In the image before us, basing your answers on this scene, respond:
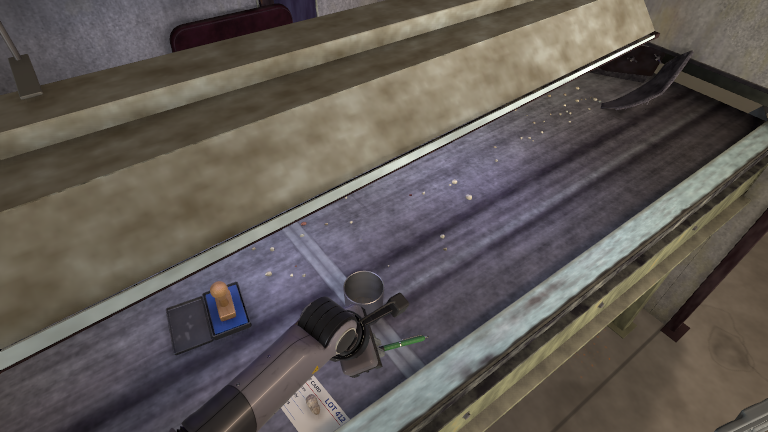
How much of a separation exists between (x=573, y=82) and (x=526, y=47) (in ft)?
3.008

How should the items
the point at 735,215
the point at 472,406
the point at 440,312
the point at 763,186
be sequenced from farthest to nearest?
the point at 735,215
the point at 763,186
the point at 440,312
the point at 472,406

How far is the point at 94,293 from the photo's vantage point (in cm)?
46.3

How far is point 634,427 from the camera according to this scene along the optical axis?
1.552 m

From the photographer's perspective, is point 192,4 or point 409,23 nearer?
point 409,23

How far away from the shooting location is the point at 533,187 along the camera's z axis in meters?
1.185

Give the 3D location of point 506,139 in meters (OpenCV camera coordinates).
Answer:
(0.366, -0.229, 1.337)

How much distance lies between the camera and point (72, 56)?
4.727 feet

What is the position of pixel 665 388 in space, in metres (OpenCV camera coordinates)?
(1.040, 0.637, 1.653)

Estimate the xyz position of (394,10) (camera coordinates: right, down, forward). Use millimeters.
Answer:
(18, -352, 766)

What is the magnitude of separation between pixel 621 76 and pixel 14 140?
68.37 inches

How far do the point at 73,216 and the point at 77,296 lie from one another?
85 millimetres

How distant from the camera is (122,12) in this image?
1452 mm

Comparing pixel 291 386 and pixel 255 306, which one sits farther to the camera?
pixel 255 306

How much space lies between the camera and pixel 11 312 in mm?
434

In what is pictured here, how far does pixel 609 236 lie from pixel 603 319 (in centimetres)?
21.7

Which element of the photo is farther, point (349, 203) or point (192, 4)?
point (192, 4)

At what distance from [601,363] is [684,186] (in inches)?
34.29

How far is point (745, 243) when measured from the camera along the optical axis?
4.772 feet

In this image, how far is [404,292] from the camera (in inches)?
36.97

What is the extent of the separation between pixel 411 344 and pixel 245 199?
0.464 m

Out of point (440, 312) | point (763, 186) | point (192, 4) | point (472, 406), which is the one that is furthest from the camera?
point (192, 4)

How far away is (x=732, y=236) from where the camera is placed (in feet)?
4.870
